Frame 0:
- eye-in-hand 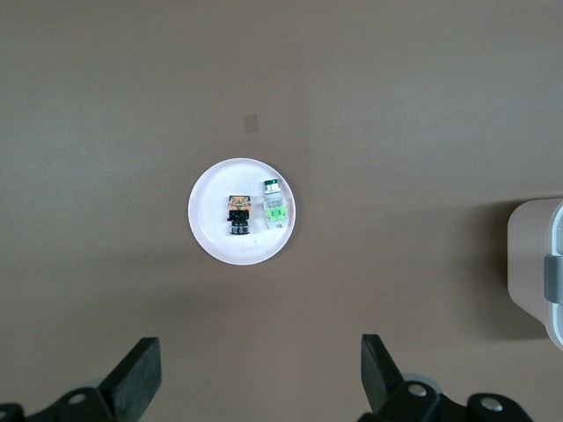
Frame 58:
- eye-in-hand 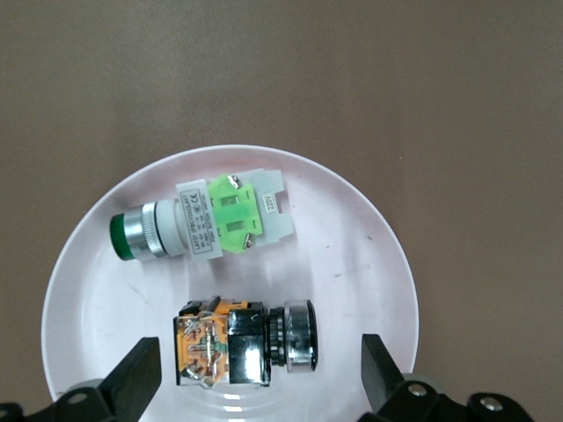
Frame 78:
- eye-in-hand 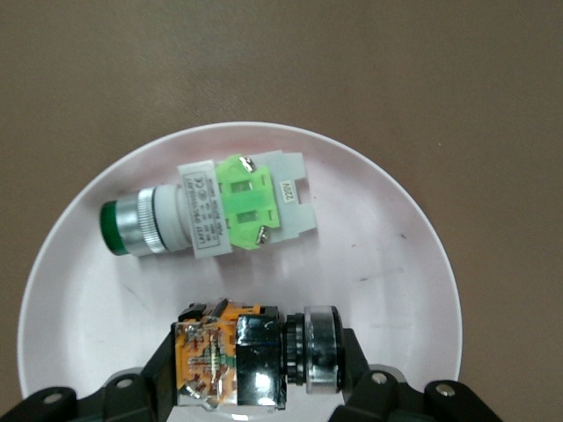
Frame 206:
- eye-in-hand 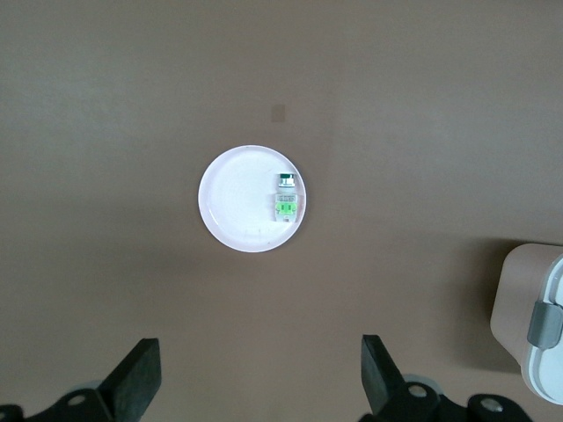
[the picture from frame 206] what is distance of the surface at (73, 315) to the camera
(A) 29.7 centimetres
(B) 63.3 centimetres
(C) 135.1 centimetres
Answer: (B) 63.3 centimetres
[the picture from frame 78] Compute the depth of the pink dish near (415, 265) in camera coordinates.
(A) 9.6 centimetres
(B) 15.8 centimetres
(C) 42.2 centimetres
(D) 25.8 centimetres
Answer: (B) 15.8 centimetres
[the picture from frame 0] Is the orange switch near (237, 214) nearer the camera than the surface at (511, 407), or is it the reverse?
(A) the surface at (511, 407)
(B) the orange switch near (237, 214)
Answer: (A) the surface at (511, 407)
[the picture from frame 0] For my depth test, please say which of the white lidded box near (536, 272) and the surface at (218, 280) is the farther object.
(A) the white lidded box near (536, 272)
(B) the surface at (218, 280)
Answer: (B) the surface at (218, 280)
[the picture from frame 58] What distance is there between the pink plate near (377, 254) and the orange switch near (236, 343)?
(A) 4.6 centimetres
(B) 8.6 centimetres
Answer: (B) 8.6 centimetres
